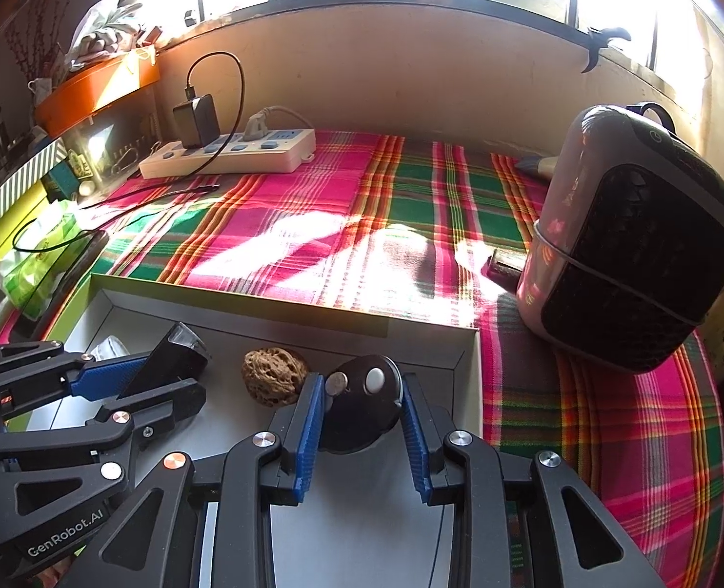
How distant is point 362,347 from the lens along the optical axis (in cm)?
13.8

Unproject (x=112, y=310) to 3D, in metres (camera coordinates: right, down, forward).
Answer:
(-0.184, 0.010, 0.165)

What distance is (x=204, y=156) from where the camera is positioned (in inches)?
11.32

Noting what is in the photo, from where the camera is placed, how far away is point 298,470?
6.8 centimetres

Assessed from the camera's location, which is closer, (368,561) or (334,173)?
(368,561)

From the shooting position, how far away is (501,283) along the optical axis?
18.2cm

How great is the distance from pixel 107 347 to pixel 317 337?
0.120m

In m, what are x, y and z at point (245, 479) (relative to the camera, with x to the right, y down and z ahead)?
(-0.029, 0.045, 0.059)

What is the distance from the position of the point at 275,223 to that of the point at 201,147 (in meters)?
0.205

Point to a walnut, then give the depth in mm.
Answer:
(273,376), 117 mm

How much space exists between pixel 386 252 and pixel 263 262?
0.083 metres

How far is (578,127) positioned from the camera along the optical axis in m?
0.088

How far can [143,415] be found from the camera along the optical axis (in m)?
0.090

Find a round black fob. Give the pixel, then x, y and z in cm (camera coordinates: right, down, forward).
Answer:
(363, 401), at (0.1, 3.9, 10.4)

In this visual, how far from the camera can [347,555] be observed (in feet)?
0.280

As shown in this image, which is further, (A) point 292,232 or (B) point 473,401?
(A) point 292,232

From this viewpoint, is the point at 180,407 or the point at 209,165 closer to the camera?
the point at 180,407

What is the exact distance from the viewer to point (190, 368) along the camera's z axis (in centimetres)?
12.2

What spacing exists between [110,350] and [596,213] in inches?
9.40
